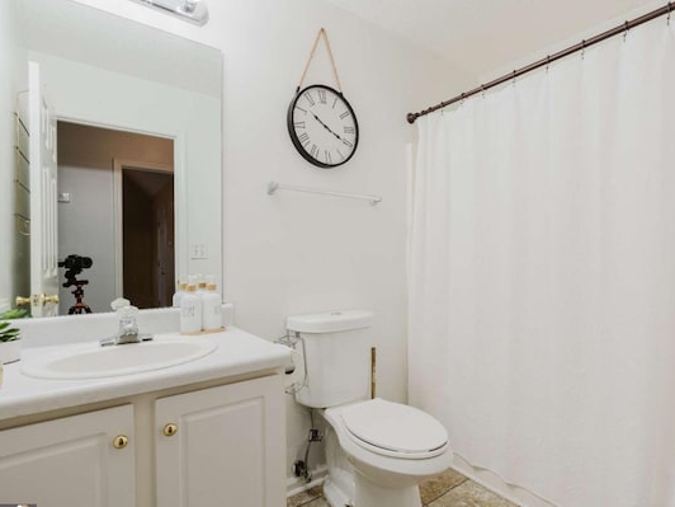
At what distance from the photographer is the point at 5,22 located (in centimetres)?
125

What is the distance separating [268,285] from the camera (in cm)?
171

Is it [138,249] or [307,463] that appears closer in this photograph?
[138,249]

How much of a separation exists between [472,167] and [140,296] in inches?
62.6

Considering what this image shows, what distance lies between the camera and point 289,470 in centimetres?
173

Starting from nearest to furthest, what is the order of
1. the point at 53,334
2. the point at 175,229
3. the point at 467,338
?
1. the point at 53,334
2. the point at 175,229
3. the point at 467,338

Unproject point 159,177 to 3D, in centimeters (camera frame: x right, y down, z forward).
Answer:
(-70, -30, 151)

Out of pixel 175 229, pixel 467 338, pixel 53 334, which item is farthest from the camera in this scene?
pixel 467 338

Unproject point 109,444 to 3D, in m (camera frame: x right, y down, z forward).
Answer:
(-0.53, 0.44, 0.89)

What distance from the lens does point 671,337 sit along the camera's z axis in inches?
45.8

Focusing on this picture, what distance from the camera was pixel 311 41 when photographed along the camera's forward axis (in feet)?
5.99

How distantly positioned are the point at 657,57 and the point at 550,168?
0.48 metres

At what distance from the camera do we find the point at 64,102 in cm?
134

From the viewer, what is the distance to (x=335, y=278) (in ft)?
6.27

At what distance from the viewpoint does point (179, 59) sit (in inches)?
60.2

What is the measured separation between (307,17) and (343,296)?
1.39 metres

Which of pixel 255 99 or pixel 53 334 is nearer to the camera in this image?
pixel 53 334

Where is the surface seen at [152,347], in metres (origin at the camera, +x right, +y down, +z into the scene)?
(-0.62, 0.32, 1.28)

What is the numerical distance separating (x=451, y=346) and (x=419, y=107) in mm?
1425

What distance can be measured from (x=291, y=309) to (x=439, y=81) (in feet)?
5.59

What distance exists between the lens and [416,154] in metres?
2.20

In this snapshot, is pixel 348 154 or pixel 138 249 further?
pixel 348 154

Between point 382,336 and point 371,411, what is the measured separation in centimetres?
64
